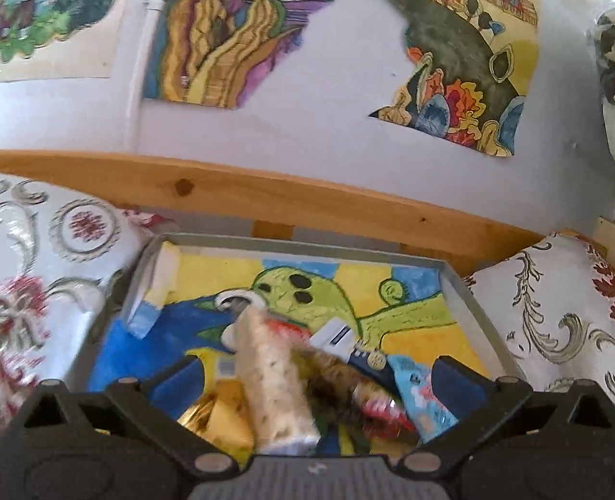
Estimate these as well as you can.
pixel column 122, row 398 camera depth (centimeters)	8
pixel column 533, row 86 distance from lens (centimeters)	43
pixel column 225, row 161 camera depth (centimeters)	43
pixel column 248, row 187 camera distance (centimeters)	38
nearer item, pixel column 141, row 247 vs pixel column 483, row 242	pixel column 141, row 247
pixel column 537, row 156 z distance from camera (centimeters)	48
